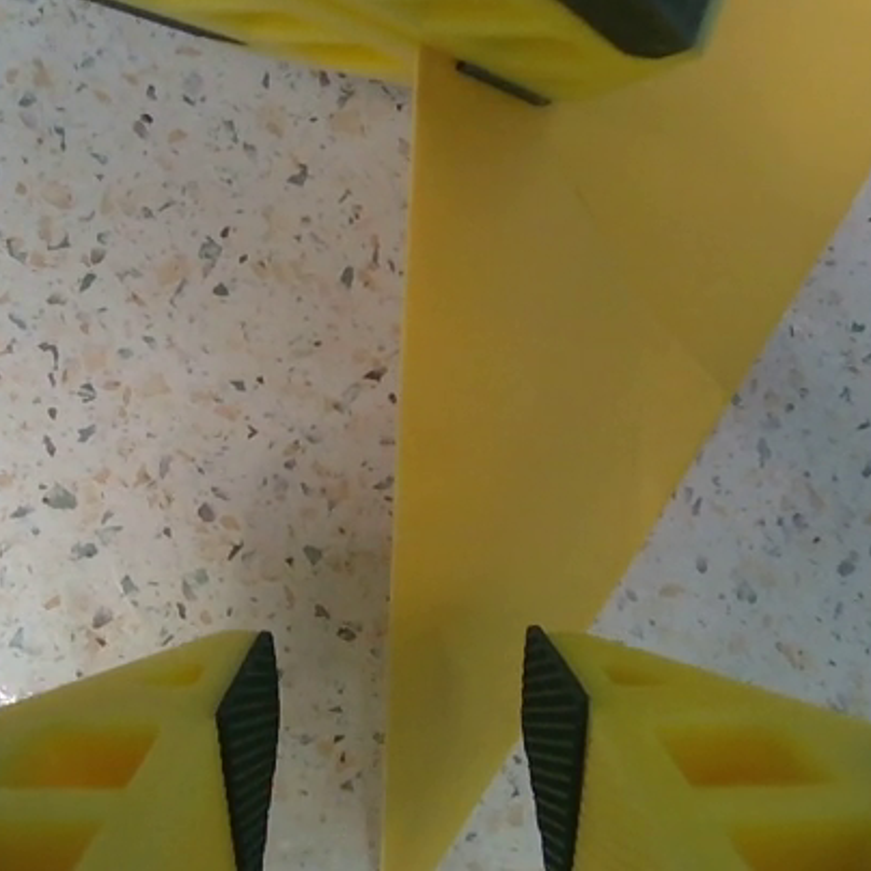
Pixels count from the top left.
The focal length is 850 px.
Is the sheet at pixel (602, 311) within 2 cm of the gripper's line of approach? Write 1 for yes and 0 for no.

0

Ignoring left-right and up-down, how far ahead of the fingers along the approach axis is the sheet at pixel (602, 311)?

Approximately 5.6 cm.

